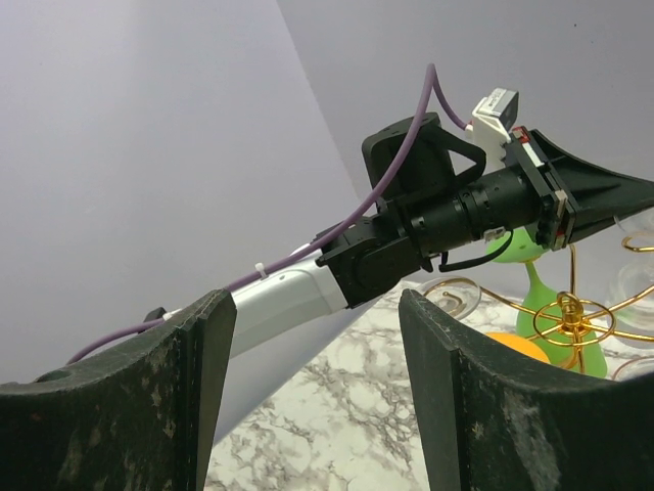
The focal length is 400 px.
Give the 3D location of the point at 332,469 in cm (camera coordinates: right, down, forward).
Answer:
(0.4, 36.3, 65.6)

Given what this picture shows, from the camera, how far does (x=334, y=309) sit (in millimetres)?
365

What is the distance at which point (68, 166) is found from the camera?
0.653 m

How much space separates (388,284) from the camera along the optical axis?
1.170ft

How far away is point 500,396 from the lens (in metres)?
0.061

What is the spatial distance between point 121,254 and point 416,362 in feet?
2.344

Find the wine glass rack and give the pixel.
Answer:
(565, 312)

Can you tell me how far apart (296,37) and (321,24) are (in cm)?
9.1

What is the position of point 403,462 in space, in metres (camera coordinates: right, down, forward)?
(0.113, 0.333, 0.617)

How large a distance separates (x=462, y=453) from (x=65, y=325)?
2.493 feet

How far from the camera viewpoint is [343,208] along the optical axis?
3.383 feet

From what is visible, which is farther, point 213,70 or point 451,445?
point 213,70

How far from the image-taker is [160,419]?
86 mm

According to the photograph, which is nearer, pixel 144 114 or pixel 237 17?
pixel 144 114

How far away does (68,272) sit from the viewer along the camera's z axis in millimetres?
664

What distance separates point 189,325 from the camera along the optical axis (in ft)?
0.348

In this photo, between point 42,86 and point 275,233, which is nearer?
point 42,86

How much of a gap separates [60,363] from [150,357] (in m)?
0.736
